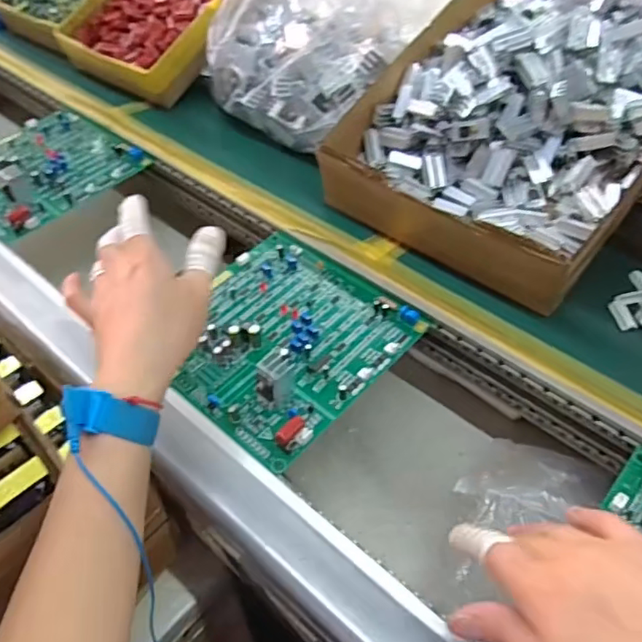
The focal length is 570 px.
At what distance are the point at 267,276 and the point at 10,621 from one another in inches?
12.98

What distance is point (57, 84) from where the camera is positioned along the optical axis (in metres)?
0.739

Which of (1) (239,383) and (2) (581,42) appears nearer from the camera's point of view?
(1) (239,383)

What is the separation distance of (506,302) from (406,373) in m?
0.126

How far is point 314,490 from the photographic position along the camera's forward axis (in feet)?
1.608

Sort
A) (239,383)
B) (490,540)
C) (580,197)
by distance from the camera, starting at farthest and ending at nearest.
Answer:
1. (580,197)
2. (239,383)
3. (490,540)

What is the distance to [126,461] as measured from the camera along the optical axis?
1.009ft

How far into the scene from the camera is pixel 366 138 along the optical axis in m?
0.556

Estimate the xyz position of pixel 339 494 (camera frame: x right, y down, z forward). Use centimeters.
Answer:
(1.6, 15.0, 48.7)

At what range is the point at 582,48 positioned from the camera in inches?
19.88

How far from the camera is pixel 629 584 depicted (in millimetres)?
245

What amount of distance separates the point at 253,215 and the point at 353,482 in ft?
0.909

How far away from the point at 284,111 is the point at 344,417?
32.0 centimetres

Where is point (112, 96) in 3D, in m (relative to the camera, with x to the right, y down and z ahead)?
(-0.263, -0.282, 0.721)

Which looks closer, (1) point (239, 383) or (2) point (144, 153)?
(1) point (239, 383)

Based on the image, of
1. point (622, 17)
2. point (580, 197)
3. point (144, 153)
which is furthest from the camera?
point (144, 153)

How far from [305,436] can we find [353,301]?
14.2 cm

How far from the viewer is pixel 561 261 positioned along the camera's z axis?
417 millimetres

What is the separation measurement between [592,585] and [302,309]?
0.301 metres

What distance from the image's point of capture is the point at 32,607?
0.271 meters

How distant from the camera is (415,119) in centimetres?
54.6

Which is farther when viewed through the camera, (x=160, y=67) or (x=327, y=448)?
(x=160, y=67)

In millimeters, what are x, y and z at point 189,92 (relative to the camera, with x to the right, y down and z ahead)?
(-165, -285, 720)
